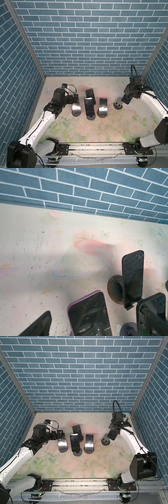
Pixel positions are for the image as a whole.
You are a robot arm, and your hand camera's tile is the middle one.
Is the purple phone seen at <90, 314> further left than the gripper is?
Answer: Yep
how far away is the purple phone seen at <90, 314> from the camera in this shot
A rough figure will do.
Answer: Around 0.17 m
Estimate the vertical offset, in the gripper's frame, from the end-effector axis to the purple phone seen at <90, 314>. A rough figure will do.
Answer: Down by 0.07 m
